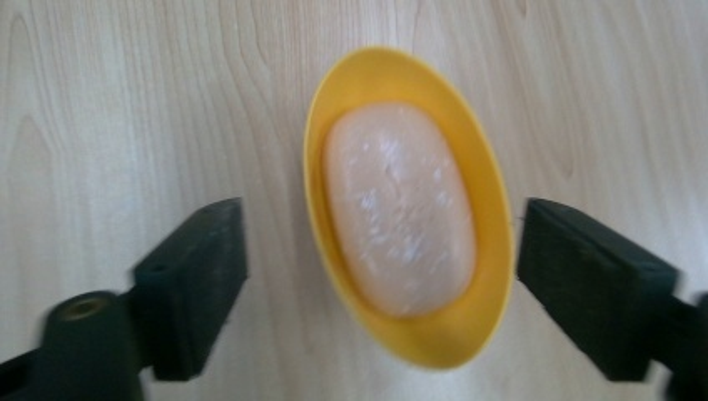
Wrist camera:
**At which pixel can you see the yellow dish, and how far away, in millimetres? Answer 'n/a' if you can't see it.**
409,208, 142 millimeters

**Tell me the distance between the camera and pixel 269,167. Give it in millimetres.**
Roughly 195 millimeters

**Figure out whether pixel 563,289 or pixel 645,234 is nearer the camera.**
Pixel 563,289

